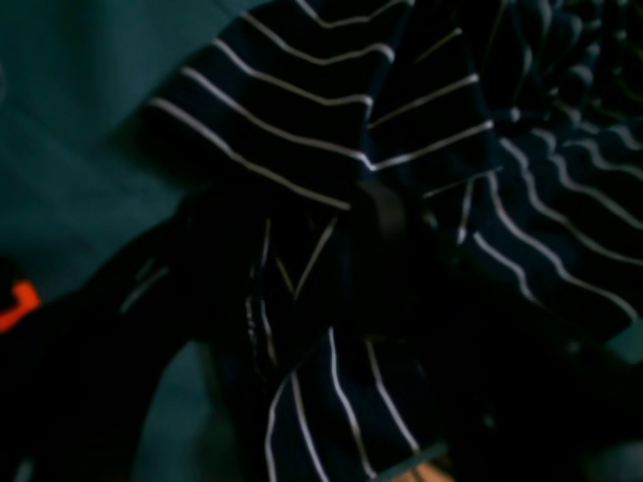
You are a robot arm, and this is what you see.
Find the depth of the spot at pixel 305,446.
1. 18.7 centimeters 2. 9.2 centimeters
1
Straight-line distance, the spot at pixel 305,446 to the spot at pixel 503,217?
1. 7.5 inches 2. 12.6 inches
1
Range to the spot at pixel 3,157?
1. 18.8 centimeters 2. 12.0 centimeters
1
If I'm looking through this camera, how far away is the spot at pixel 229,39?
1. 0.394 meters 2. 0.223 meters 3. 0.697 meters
2
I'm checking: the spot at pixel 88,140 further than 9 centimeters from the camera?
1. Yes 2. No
1
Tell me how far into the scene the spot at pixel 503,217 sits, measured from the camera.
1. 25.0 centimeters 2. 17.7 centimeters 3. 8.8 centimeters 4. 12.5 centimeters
1
